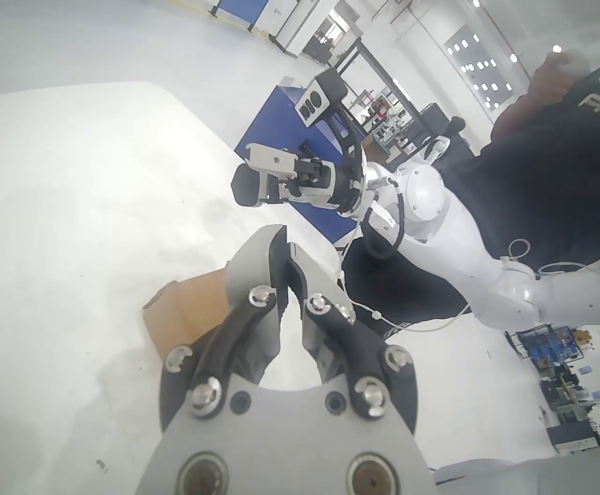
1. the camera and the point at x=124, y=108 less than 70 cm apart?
Yes.
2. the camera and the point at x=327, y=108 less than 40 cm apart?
Yes.
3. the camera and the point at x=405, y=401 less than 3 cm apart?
No.
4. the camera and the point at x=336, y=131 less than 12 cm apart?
No.
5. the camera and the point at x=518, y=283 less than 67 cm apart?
Yes.
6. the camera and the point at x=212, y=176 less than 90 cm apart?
Yes.
